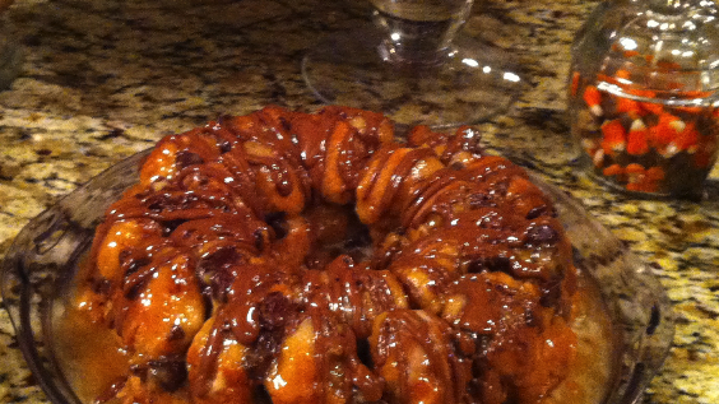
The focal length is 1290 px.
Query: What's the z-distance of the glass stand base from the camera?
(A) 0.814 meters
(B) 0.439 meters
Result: A
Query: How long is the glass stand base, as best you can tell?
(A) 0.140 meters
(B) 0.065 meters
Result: A
